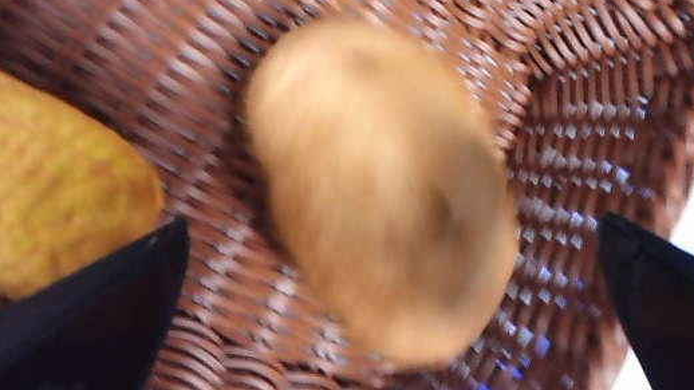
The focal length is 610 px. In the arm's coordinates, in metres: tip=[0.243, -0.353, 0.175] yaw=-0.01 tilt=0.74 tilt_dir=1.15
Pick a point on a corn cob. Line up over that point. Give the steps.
Corn cob: at (43, 180)
Where the gripper would land: (327, 258)
Gap right in the image ≈ -0.079 m
Gap up in the image ≈ 0.018 m
Image right, in the arm's axes = (cos(yaw), sin(yaw)) = (cos(-0.01), sin(-0.01)) = (1.000, -0.010)
Image up, in the arm's axes = (-sin(yaw), cos(yaw)) = (0.010, 1.000)
Move = gap right × image right + gap up × image up = -0.079 × (1.000, -0.010) + 0.018 × (0.010, 1.000) = (-0.079, 0.019) m
Target = tip + move = (0.243, -0.353) + (-0.079, 0.019) = (0.164, -0.334) m
Distance to move = √((-0.079)² + 0.019²) = 0.081 m
Lined up before moving (within 0.02 m)? 0.081 ≥ 0.02, so no
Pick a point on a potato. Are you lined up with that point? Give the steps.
Potato: at (383, 188)
Where the gripper would land: (327, 258)
Gap right in the image ≈ 0.015 m
Gap up in the image ≈ 0.020 m
Image right, in the arm's axes = (cos(yaw), sin(yaw)) = (cos(-0.01), sin(-0.01)) = (1.000, -0.010)
Image up, in the arm's axes = (-sin(yaw), cos(yaw)) = (0.010, 1.000)
Move = gap right × image right + gap up × image up = 0.015 × (1.000, -0.010) + 0.020 × (0.010, 1.000) = (0.015, 0.020) m
Target = tip + move = (0.243, -0.353) + (0.015, 0.020) = (0.258, -0.333) m
Distance to move = √(0.015² + 0.020²) = 0.025 m
Lined up (within 0.02 m)? 0.025 ≥ 0.02, so no
